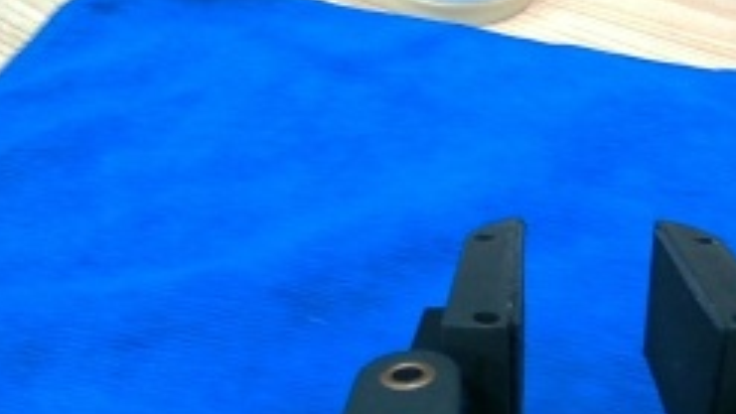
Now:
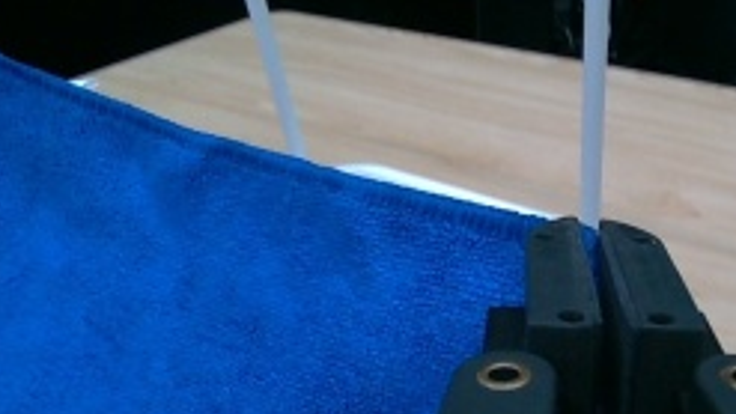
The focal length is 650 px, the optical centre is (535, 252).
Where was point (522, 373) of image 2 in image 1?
on the gripper
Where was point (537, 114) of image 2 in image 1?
out of view
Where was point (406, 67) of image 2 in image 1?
out of view
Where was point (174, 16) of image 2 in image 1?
out of view
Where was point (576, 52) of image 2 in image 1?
out of view
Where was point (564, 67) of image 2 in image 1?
out of view
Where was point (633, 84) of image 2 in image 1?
out of view
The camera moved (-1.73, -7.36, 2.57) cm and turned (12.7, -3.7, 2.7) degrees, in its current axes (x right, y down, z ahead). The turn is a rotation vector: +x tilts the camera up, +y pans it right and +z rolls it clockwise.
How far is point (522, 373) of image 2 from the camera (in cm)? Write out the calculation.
Same point in image 1: it moves with the camera, so can't triangulate
Estimated depth ≈ 7.1 cm
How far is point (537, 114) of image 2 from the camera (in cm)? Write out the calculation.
Same point in image 1: out of view, so can't triangulate
Estimated depth ≈ 44.0 cm
